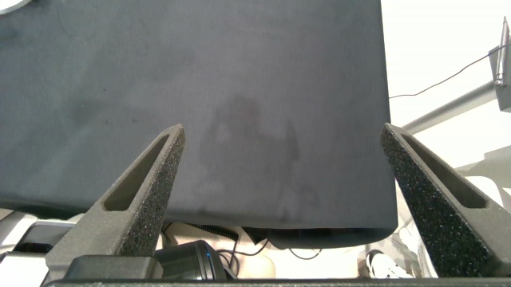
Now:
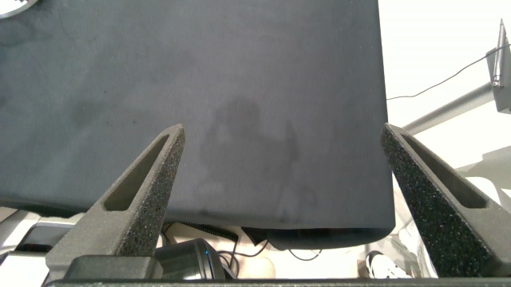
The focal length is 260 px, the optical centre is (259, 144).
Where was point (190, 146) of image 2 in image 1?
[190, 145]
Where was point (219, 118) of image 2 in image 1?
[220, 117]
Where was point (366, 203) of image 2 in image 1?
[368, 203]
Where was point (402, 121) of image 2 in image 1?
[404, 120]
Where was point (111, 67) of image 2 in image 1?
[110, 65]
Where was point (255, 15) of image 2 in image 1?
[256, 12]
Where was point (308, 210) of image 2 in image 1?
[309, 209]
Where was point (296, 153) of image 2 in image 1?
[297, 152]
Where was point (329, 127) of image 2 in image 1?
[331, 126]
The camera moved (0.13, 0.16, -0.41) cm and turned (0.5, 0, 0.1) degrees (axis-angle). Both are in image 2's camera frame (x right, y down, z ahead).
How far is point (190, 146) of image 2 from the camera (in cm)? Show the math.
In image 1: (190, 145)
Lens distortion: small
Corrected for the turn = (190, 145) rotated by (-0.5, 0, -0.1) degrees = (190, 147)
Shift in y = 147 - 146 = 1 px, too small to triangulate
Depth ≈ 34.7 cm
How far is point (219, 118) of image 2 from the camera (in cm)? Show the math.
In image 1: (220, 117)
Lens distortion: small
Corrected for the turn = (220, 117) rotated by (-0.5, 0, -0.1) degrees = (220, 119)
Shift in x = 220 - 219 = 1 px, too small to triangulate
Depth ≈ 36.4 cm
